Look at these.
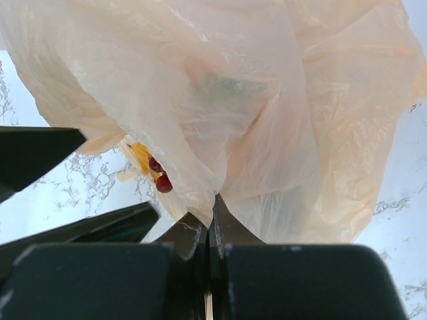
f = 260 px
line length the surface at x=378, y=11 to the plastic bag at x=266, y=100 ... 14 cm.
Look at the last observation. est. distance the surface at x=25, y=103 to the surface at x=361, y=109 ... 43 cm.
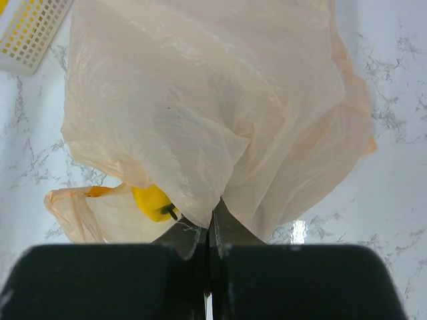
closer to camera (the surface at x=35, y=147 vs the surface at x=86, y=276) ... The surface at x=86, y=276.
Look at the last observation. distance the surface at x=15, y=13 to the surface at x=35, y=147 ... 20 cm.
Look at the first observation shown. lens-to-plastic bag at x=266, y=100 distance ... 22 cm.
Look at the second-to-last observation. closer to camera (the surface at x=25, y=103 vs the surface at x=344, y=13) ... The surface at x=344, y=13.
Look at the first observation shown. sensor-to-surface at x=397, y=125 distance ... 27 cm.
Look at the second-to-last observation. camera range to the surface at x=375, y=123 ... 26 cm.
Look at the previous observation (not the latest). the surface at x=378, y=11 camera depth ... 24 cm.
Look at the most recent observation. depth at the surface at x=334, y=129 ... 32 cm.
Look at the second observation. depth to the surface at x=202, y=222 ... 10 cm.
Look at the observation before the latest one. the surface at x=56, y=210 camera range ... 37 cm.
